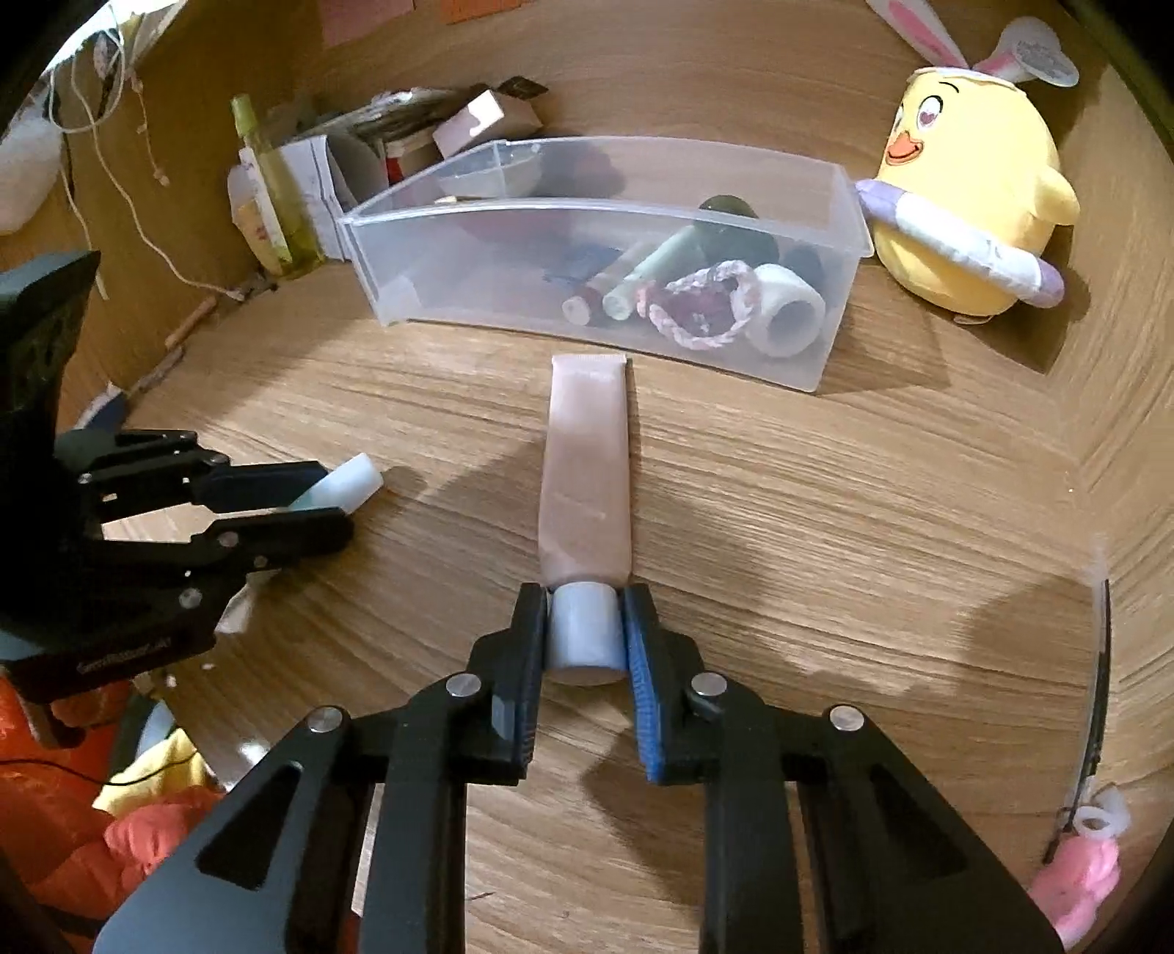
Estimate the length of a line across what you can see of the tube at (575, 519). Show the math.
Actual size ≈ 2.8 cm
Edges: (538, 520), (630, 518)
Apparent size = sqrt((630 - 538)^2 + (520 - 518)^2) = 92 px
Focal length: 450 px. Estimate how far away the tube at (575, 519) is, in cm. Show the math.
Depth = focal length * actual size / apparent size = 450 * 2.8 / 92 = 13.7 cm
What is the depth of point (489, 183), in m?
0.28
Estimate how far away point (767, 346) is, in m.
0.17
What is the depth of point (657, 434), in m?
0.17
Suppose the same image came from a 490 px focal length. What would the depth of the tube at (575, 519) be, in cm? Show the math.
Depth = focal length * actual size / apparent size = 490 * 2.8 / 92 = 14.9 cm
